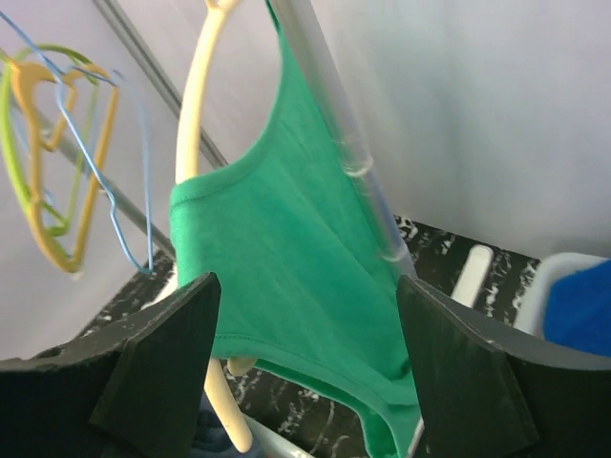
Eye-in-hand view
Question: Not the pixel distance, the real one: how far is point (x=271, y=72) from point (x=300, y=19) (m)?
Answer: 0.415 meters

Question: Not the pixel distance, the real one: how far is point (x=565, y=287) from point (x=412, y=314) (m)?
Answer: 0.378 meters

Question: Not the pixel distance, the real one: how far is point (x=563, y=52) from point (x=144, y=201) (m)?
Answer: 0.843 meters

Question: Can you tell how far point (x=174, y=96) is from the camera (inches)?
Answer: 33.2 inches

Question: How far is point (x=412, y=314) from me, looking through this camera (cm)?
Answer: 12.7 centimeters

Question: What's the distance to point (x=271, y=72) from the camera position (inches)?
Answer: 23.1 inches

